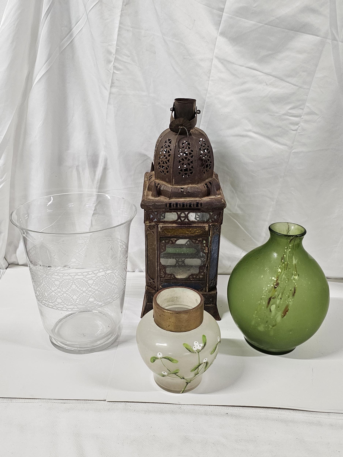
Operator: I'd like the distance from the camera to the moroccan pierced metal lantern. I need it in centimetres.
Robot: Approximately 98.0 cm.
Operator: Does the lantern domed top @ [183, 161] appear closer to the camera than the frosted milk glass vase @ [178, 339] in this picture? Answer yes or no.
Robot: No.
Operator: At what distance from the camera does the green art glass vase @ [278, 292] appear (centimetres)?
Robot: Approximately 89.7 cm.
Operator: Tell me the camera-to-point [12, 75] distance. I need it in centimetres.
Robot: Approximately 104.1 cm.
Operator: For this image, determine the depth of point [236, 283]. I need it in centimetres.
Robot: Approximately 94.3 cm.
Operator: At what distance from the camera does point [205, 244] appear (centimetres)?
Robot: Approximately 100.8 cm.
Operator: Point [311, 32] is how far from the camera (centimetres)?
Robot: Approximately 100.1 cm.
